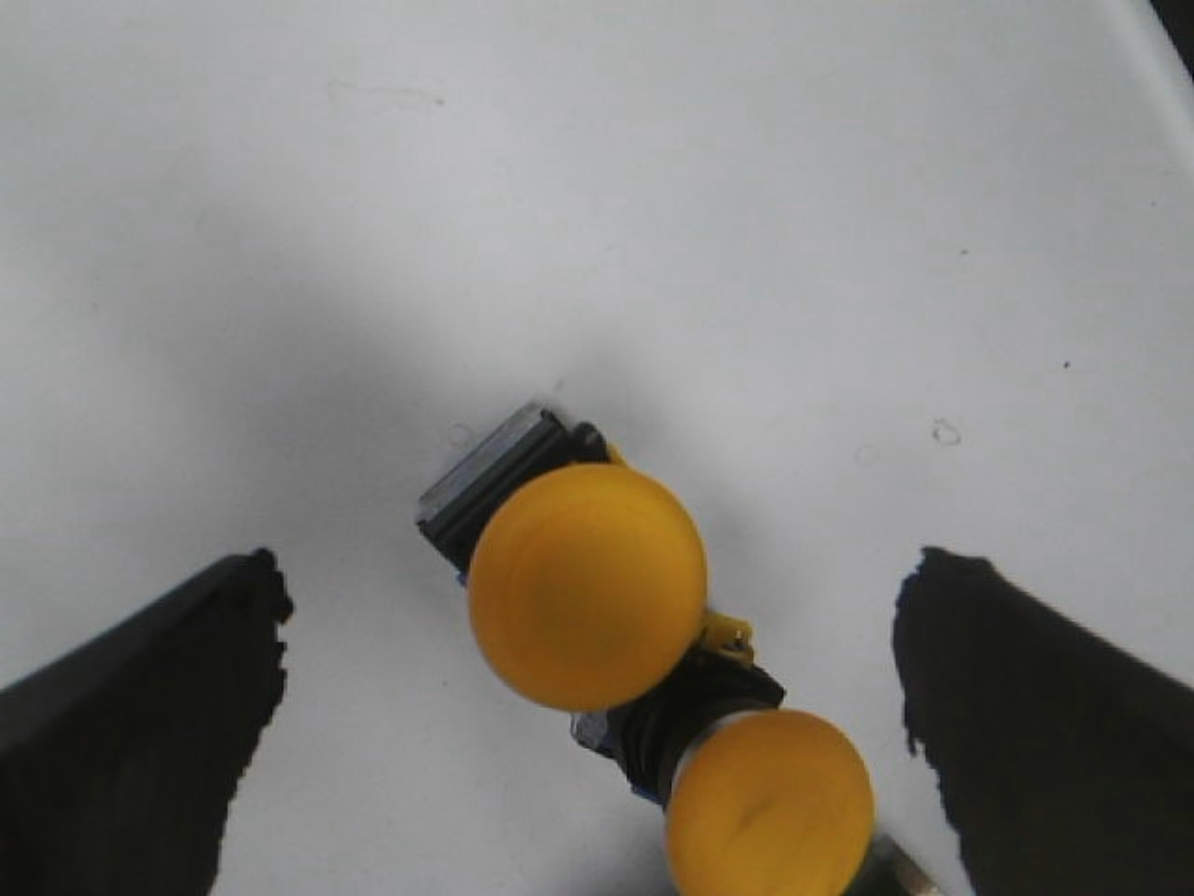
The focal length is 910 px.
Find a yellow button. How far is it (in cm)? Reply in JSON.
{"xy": [586, 570], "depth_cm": 14.3}
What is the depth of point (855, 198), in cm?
23.1
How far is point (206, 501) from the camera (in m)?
0.198
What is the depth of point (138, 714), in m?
0.077
